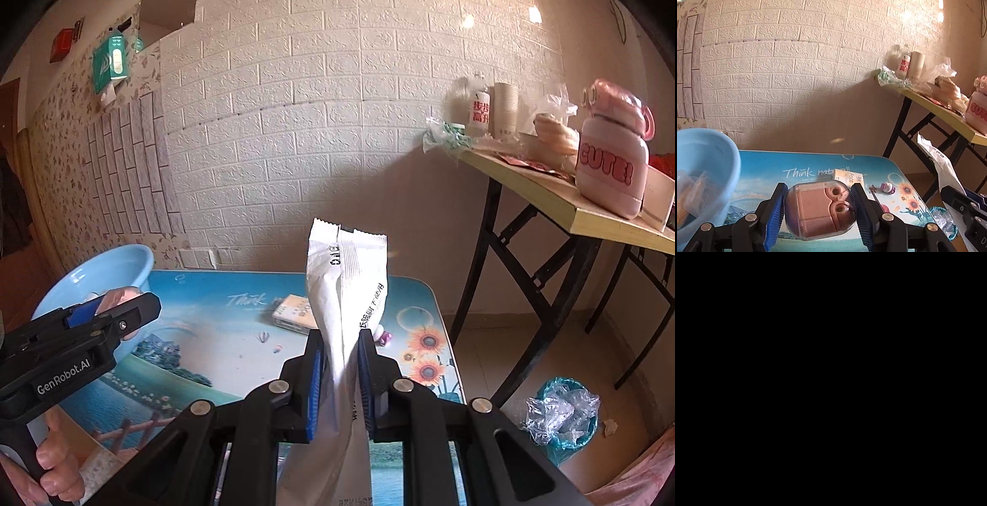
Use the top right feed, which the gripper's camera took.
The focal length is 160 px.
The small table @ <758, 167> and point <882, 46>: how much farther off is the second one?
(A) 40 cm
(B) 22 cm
(A) 40 cm
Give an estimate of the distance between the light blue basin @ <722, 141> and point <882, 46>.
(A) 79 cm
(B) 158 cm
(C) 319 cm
(A) 79 cm
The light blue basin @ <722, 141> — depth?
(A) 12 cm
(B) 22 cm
(B) 22 cm
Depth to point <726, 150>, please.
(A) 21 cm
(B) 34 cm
(A) 21 cm
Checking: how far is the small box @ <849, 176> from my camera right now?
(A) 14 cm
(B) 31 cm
(B) 31 cm
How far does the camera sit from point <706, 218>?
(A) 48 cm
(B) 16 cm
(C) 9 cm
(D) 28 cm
(C) 9 cm
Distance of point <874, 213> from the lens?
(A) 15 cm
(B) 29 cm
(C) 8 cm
(C) 8 cm
